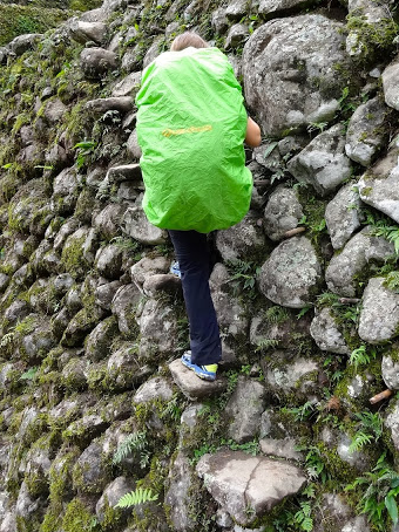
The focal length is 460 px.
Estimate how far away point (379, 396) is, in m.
2.178
